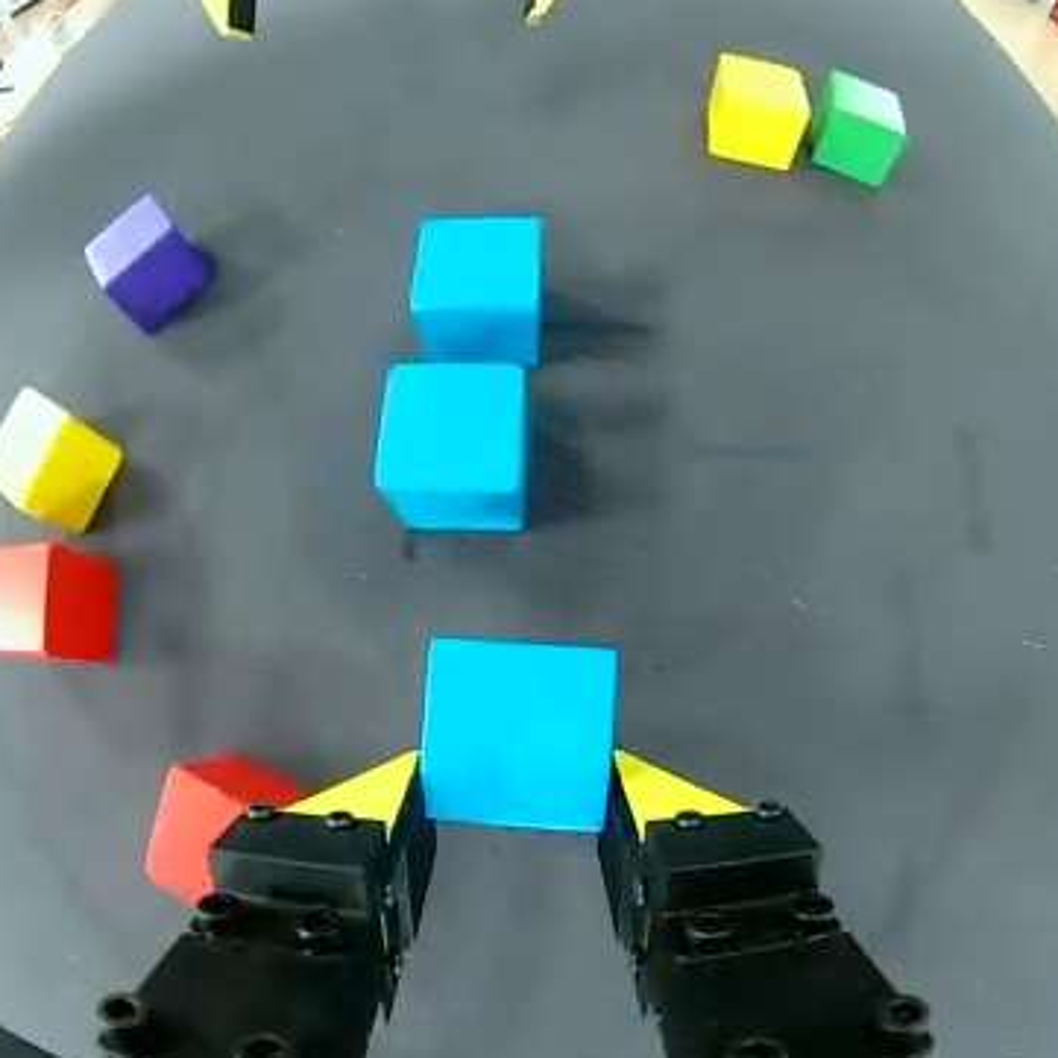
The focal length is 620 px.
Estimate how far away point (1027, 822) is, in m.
0.125
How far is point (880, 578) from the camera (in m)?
0.146
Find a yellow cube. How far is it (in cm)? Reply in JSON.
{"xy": [54, 467], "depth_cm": 13.3}
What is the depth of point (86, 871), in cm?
12.7
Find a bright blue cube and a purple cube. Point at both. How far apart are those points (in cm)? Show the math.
Bright blue cube: pixel (455, 417), depth: about 12.7 cm
Purple cube: pixel (145, 262), depth: about 14.8 cm
Difference across the image: about 11.9 cm
Depth difference = 14.8 - 12.7 = 2.1 cm
Distance = sqrt(difference across the image^2 + depth difference^2) = sqrt(11.9^2 + 2.1^2) = 12.1 cm
